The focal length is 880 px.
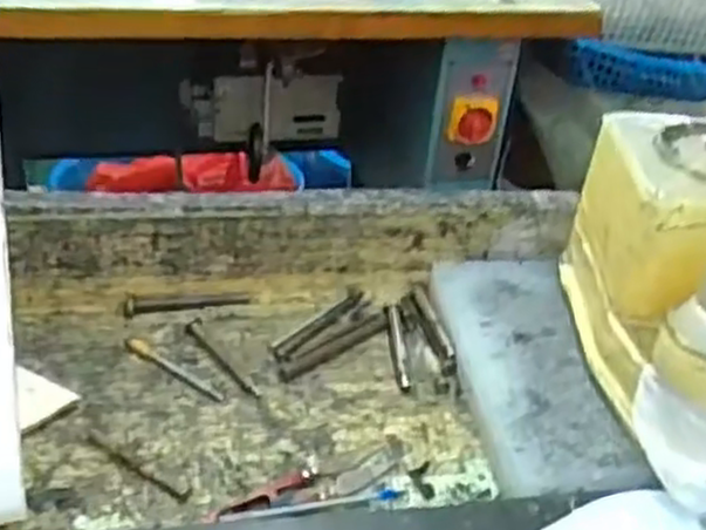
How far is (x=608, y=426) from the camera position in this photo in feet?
1.624

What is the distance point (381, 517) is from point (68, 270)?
27.3cm

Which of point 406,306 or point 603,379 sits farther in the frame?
point 406,306

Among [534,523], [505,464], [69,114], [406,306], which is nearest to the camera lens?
[534,523]

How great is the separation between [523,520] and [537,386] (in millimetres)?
104

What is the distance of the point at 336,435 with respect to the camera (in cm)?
51.4

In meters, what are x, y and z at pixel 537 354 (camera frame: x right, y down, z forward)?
(0.113, 0.055, 0.545)

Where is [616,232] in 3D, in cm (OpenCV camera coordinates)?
(15.3, -1.9, 51.9)

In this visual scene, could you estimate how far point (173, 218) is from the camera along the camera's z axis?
0.568 meters

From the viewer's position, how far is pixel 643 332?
1.658 feet

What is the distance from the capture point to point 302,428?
515mm

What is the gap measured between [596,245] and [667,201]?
76 millimetres

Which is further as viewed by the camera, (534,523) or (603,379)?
(603,379)

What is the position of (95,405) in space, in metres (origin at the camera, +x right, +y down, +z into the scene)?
(-0.152, 0.083, 0.516)

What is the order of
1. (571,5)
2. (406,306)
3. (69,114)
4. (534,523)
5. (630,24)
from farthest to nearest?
(69,114), (630,24), (571,5), (406,306), (534,523)

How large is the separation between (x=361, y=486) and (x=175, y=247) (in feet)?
0.679

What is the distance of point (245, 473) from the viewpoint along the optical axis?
48.3cm

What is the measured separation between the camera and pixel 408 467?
49.8 centimetres

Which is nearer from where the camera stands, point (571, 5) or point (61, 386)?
point (61, 386)

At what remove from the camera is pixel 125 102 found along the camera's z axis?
1.596 metres

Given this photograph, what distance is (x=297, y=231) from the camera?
0.591 meters

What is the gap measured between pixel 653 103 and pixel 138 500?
3.885 feet

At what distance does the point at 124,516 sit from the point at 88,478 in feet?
0.117
